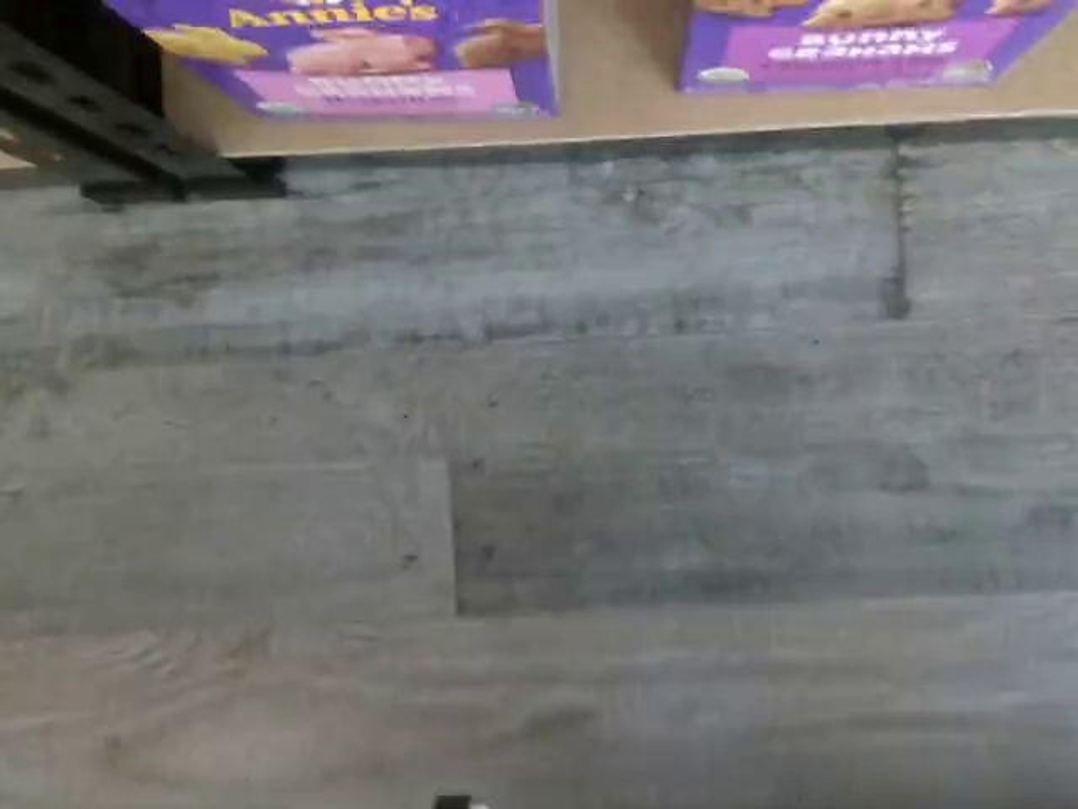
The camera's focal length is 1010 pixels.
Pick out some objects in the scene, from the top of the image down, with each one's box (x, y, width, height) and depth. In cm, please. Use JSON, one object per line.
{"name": "purple cracker box", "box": [106, 0, 452, 118], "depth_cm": 36.8}
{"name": "purple cracker box", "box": [680, 0, 395, 93], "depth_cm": 39.7}

